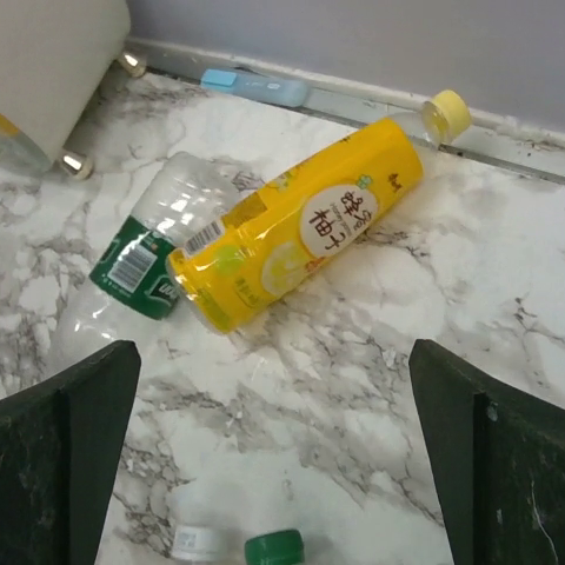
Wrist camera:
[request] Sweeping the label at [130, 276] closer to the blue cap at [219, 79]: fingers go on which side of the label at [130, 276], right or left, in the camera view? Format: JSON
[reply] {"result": "left"}
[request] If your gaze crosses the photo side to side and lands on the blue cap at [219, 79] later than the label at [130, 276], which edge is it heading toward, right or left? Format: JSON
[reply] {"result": "right"}
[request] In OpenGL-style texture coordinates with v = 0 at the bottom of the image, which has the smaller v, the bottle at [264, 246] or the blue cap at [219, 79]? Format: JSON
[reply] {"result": "the bottle"}
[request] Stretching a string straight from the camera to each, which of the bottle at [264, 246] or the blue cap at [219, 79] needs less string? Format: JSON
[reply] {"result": "the bottle"}
